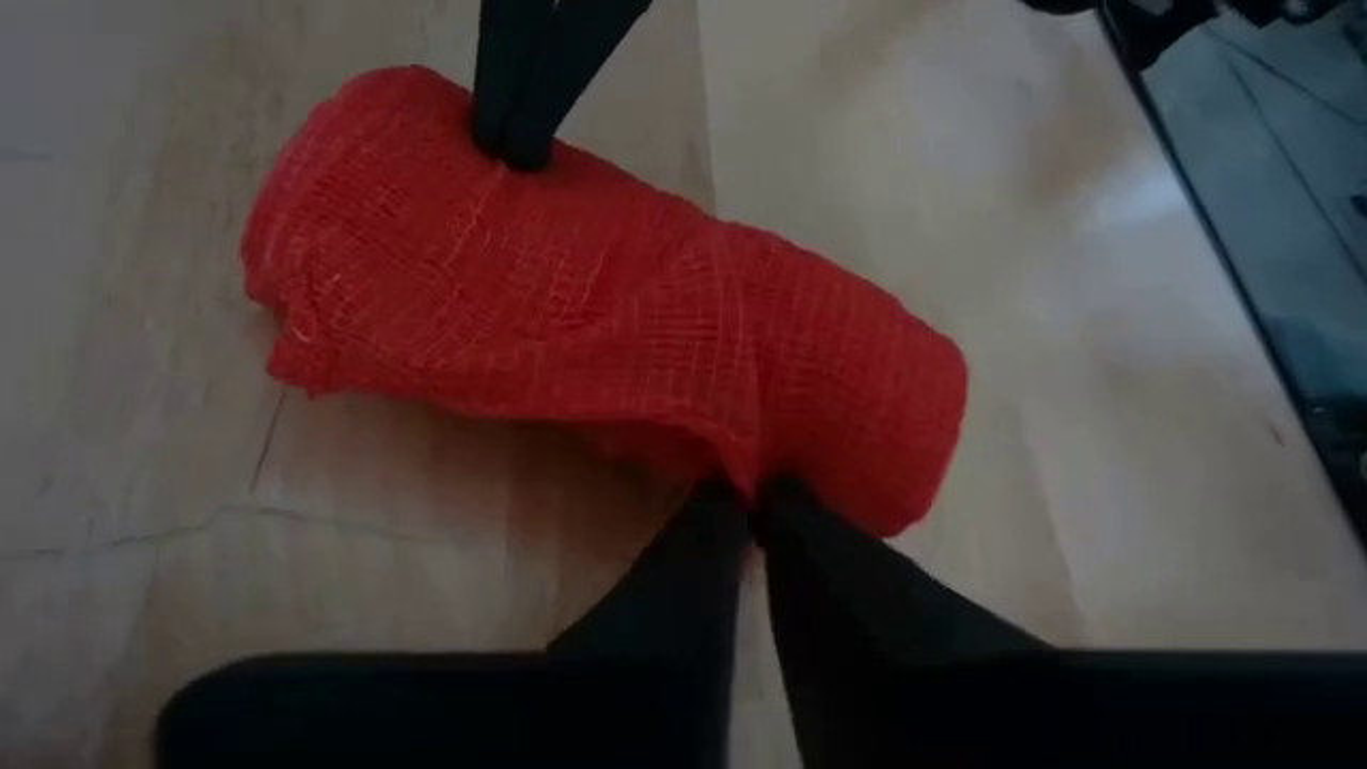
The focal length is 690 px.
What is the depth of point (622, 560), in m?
0.11
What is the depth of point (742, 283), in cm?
10.3
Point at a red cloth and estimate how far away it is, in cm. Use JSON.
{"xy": [485, 289], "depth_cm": 9.4}
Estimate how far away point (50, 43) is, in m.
0.10
